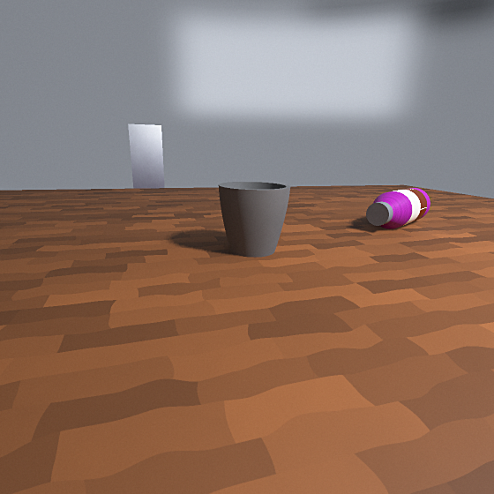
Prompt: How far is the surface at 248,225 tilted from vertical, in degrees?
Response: About 11°.

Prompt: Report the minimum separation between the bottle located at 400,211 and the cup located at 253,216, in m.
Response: About 0.146 m.

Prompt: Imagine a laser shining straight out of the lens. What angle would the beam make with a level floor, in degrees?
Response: About 18°.

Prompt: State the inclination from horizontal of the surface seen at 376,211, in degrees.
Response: About 90°.

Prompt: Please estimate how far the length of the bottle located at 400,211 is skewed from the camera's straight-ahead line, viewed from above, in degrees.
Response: About 45°.

